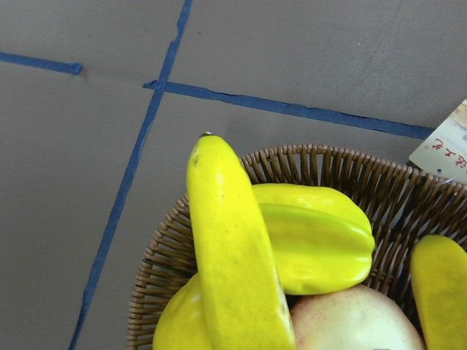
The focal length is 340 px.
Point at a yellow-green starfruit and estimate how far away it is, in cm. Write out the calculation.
Position in the image: (314, 232)
Endpoints: (305, 186), (336, 290)
Apparent size = sqrt((336 - 305)^2 + (290 - 186)^2) = 109 px
Actual size ≈ 6.4 cm
Depth = focal length * actual size / apparent size = 340 * 6.4 / 109 = 20.0 cm
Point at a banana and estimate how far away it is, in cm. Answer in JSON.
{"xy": [233, 247], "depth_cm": 15.3}
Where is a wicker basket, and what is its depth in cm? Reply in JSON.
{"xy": [322, 163], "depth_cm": 23.1}
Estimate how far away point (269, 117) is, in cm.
28.1
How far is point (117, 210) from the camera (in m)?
0.293
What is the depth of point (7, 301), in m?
0.297
